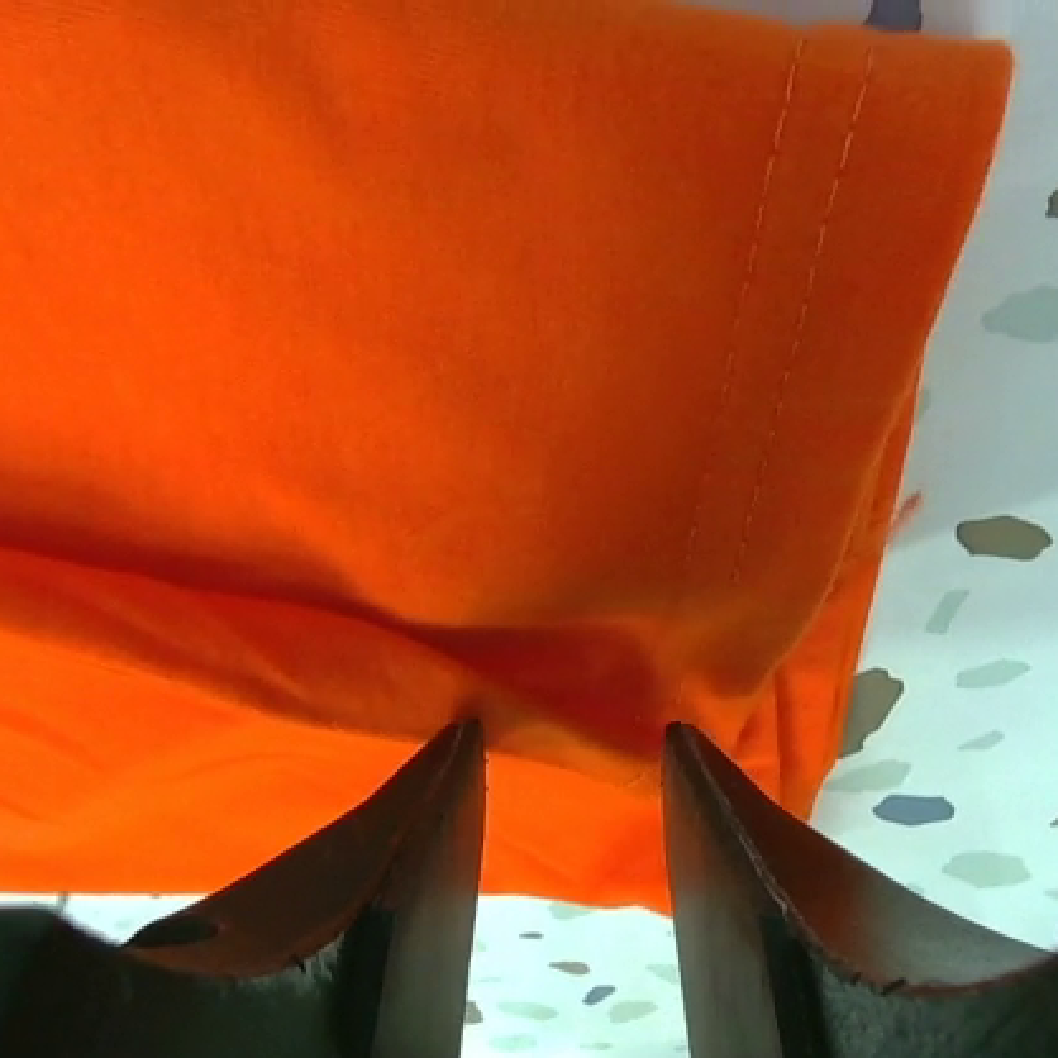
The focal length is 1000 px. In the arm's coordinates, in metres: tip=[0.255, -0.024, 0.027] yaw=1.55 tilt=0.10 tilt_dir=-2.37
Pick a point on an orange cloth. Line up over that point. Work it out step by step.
Orange cloth: at (269, 391)
Where the gripper would land: (574, 697)
Error right in the picture ≈ -0.038 m
Error up in the picture ≈ 0.050 m
Picture right, in the arm's axes = (cos(yaw), sin(yaw)) = (cos(1.55), sin(1.55)) = (0.021, 1.000)
Picture up, in the arm's axes = (-sin(yaw), cos(yaw)) = (-1.000, 0.021)
Move = error right * picture right + error up * picture up = -0.038 * (0.021, 1.000) + 0.050 * (-1.000, 0.021) = (-0.051, -0.037) m
New position = tip + move = (0.255, -0.024) + (-0.051, -0.037) = (0.204, -0.061) m
Distance to move = sqrt((-0.051)^2 + (-0.037)^2) = 0.063 m
Already lined up (within 0.02 m)? 0.063 >= 0.02, so no
